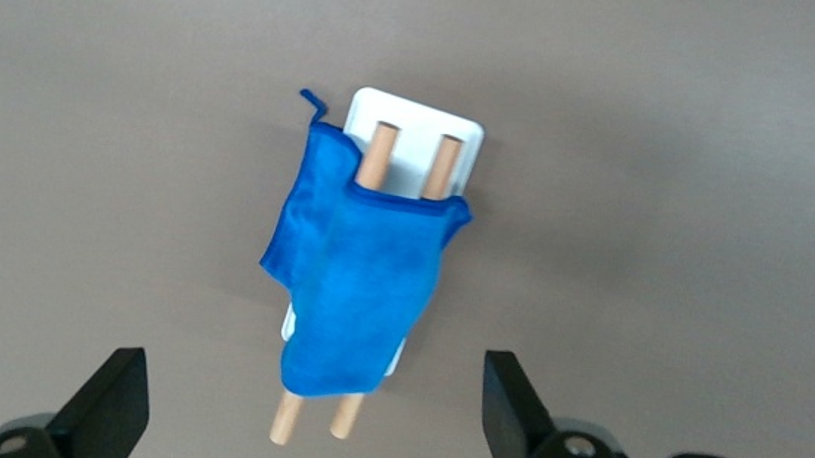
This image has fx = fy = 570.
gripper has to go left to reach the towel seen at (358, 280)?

no

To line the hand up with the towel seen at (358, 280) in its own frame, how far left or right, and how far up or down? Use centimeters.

1.5 centimeters to the right, 2.6 centimeters down

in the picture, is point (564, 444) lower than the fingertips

yes

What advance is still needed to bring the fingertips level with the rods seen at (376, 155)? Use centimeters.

18.3 centimeters

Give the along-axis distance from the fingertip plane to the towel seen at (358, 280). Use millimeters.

198 millimeters

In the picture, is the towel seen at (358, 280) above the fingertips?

yes

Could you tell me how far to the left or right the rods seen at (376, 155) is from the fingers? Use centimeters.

2.5 centimeters to the right

